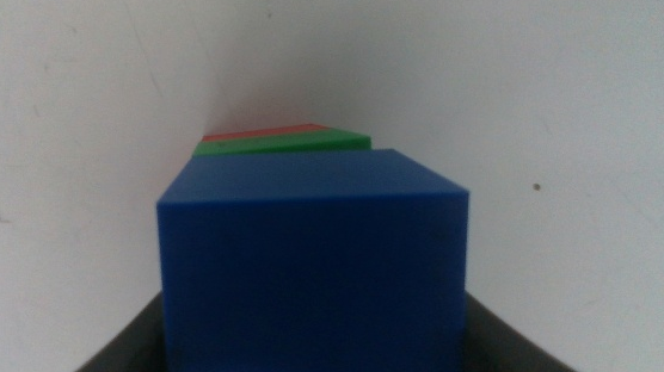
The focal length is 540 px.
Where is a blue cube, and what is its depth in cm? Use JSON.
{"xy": [313, 239], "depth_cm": 9.5}
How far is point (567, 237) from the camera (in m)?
0.262
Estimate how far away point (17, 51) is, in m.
0.231
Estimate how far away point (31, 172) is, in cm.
24.0
